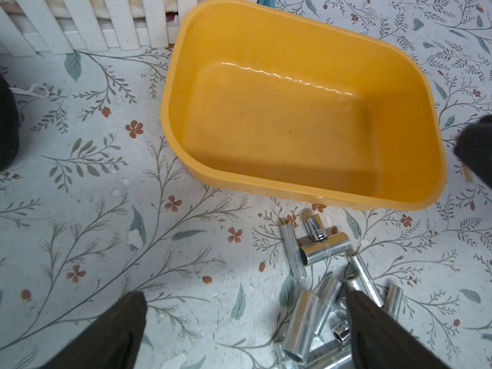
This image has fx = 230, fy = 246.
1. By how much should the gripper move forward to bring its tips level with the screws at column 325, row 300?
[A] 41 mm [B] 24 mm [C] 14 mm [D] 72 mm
D
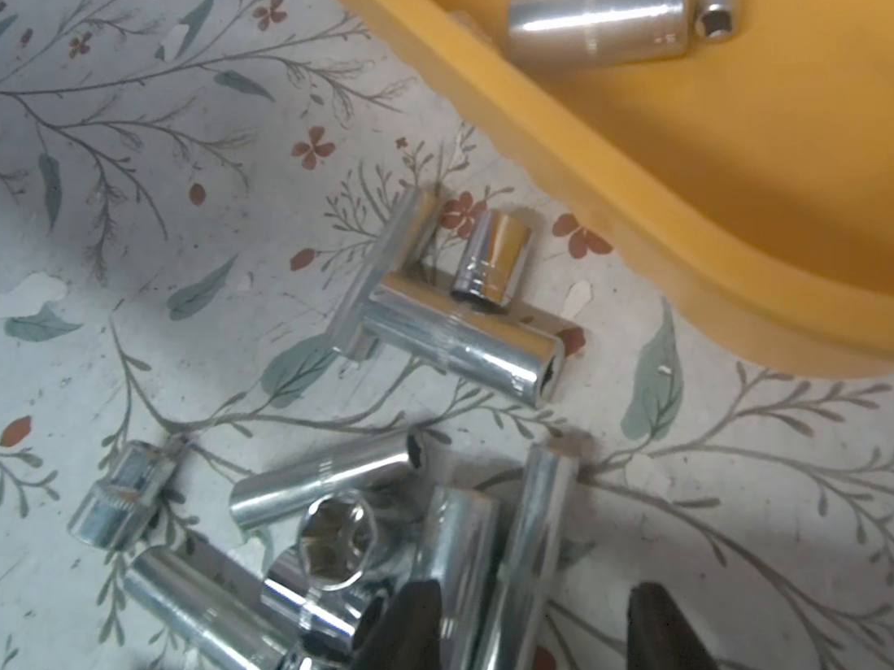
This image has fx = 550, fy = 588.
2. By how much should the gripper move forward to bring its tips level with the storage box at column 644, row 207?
6 mm
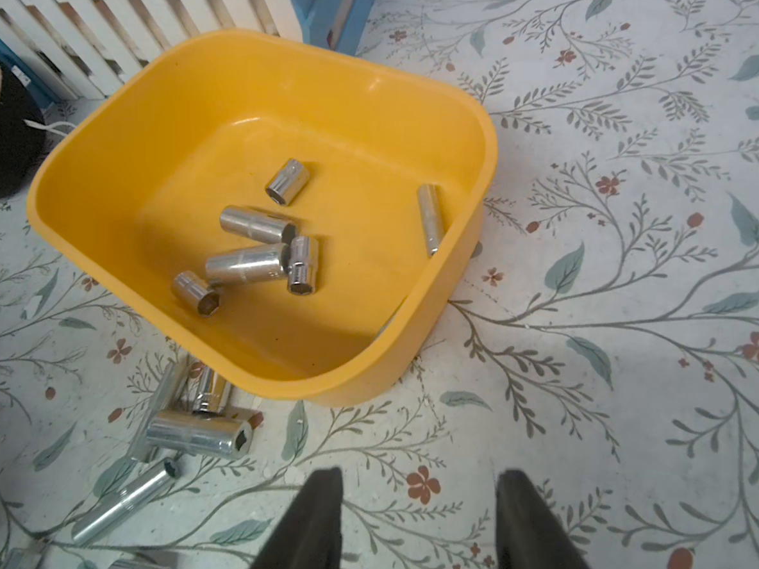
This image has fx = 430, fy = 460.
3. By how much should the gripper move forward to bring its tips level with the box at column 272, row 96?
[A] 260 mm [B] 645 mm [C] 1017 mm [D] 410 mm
A
